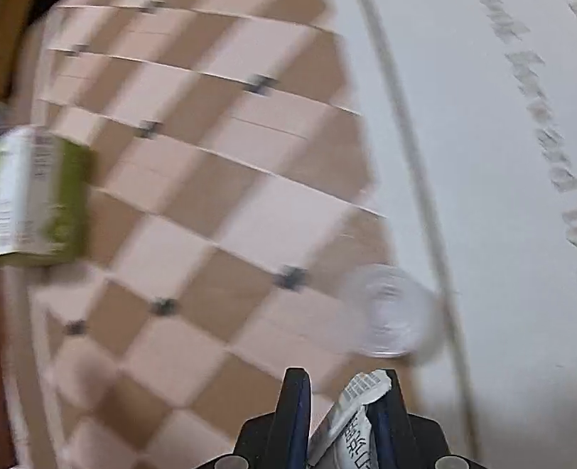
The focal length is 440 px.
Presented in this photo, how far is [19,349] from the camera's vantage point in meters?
0.296

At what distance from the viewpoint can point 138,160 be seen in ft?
0.916

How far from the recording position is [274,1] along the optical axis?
0.877 feet

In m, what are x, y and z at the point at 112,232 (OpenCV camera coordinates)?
(-0.117, -0.003, 0.277)

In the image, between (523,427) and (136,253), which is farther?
(136,253)

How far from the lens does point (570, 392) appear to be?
169mm

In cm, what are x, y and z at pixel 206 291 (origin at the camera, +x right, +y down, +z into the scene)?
(-4.7, 3.2, 24.4)

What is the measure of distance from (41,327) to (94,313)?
0.205 ft

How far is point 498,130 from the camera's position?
20.4 centimetres

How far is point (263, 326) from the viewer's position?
22.9 cm

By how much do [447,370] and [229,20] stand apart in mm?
257

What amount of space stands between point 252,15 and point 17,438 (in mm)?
374

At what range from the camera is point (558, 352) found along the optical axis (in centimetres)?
17.6

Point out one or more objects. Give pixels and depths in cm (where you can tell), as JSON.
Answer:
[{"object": "clear plastic lid", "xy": [389, 310]}, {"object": "crumpled white wrapper", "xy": [354, 441], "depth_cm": 9.7}]

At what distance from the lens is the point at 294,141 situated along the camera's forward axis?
0.242 metres

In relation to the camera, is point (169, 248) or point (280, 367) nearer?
point (280, 367)

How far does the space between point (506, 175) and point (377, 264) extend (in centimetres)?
8.0
